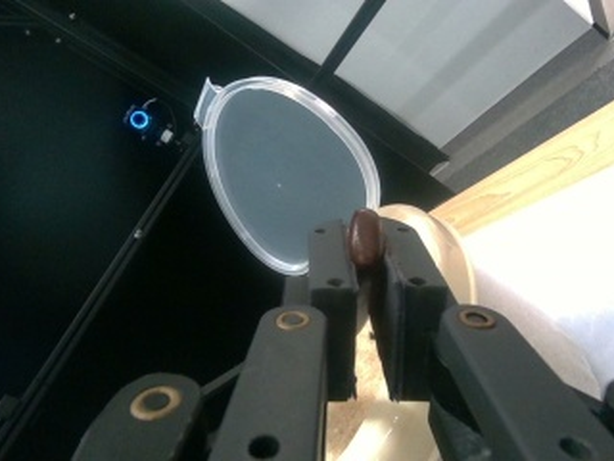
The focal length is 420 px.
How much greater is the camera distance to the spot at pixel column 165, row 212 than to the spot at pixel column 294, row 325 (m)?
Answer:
1.3m
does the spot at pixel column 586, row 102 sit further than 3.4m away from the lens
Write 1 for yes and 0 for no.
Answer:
0
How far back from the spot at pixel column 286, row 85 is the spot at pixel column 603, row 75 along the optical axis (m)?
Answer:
1.1m
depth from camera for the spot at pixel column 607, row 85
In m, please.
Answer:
1.3m
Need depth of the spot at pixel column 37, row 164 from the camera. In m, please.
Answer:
1.2m
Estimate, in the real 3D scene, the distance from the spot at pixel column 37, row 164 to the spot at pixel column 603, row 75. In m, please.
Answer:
1.8m
